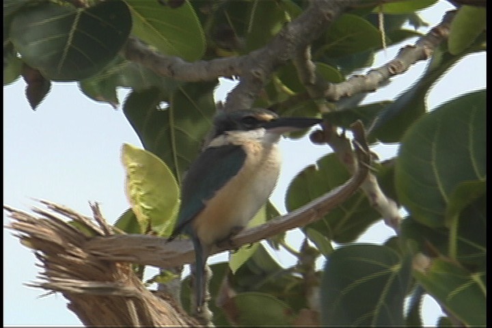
What's the length of the vector from the kingfisher at pixel (231, 181) to the green leaf at pixel (441, 156)?
(A) 18.3 cm (B) 36.4 cm (C) 9.2 cm
A
How far is point (449, 145) from point (169, 29)?
(A) 24.9 cm (B) 13.9 cm (C) 44.7 cm
A
What distance separates the kingfisher at pixel (231, 181) from the camera?
(A) 62.0 cm (B) 326.1 cm (C) 187.6 cm (D) 107.9 cm
D
